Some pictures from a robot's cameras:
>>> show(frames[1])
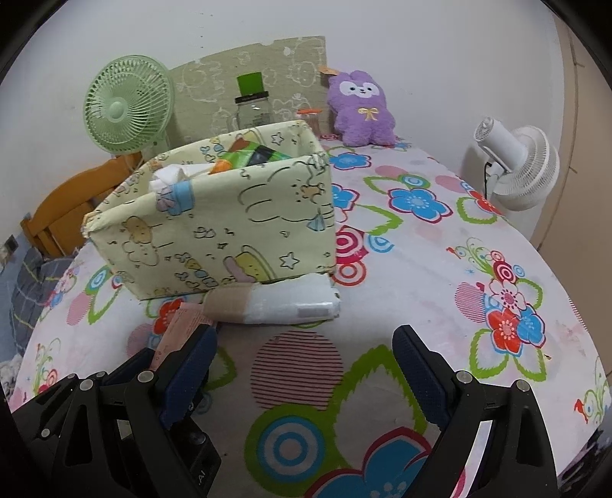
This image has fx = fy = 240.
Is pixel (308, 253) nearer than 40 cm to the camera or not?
Yes.

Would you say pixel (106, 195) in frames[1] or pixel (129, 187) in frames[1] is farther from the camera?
Pixel (106, 195) in frames[1].

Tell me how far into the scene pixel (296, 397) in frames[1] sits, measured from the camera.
~12.0 cm.

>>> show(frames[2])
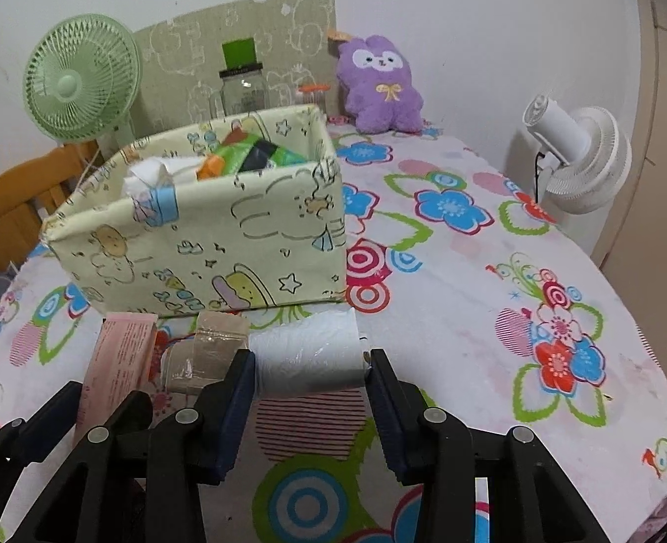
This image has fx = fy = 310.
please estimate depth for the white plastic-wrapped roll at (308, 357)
~11.0 cm.

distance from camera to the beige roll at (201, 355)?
~11.5 cm.

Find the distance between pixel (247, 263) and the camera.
~16.4 cm.

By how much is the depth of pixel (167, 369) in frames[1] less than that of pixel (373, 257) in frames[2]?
16.1 cm.

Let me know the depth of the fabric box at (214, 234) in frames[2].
~14.6 cm.

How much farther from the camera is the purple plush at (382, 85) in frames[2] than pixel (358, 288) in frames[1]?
25.7 cm.

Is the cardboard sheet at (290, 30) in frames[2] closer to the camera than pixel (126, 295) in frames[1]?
No.

